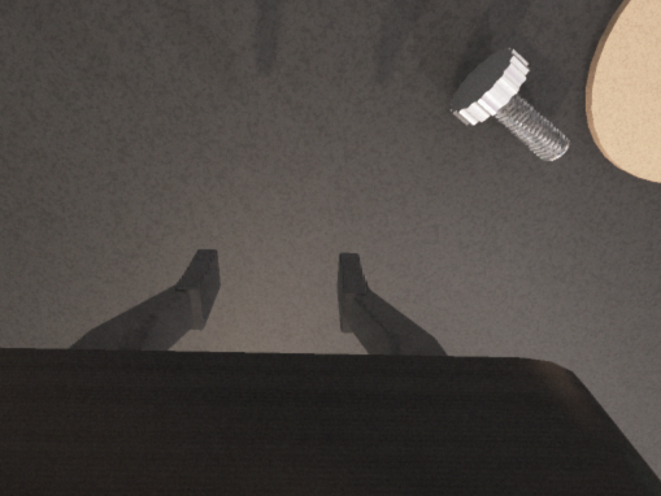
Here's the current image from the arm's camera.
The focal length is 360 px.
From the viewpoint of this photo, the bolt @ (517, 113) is 5 in away.
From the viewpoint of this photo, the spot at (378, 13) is 5 in away.
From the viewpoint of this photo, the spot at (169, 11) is 5 in away.
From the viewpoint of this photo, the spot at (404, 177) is 7 in away.
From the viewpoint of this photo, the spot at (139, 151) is 6 in away.
